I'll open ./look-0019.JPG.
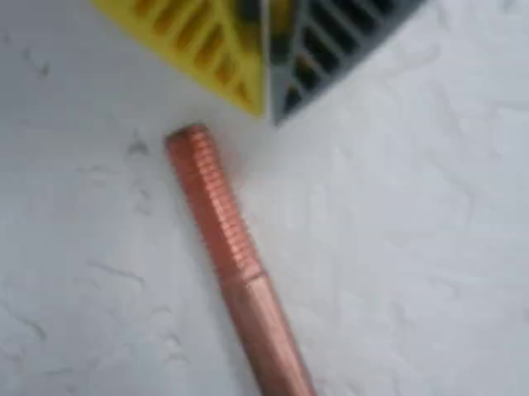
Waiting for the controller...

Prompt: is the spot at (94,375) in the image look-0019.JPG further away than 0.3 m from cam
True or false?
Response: false

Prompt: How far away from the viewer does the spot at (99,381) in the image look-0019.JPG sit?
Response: 0.142 m

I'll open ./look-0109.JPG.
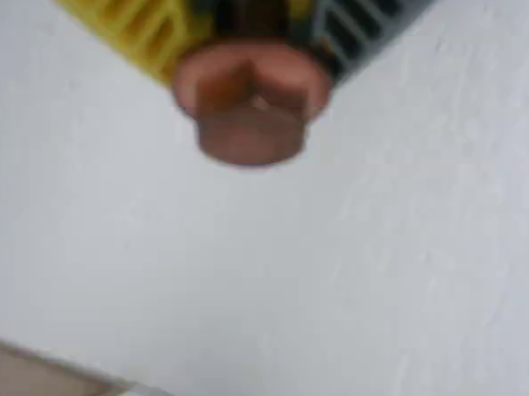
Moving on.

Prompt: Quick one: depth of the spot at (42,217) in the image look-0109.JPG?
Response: 0.310 m

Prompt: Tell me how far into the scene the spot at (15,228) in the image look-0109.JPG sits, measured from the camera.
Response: 0.305 m

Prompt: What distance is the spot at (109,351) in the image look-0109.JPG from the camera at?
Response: 0.302 m

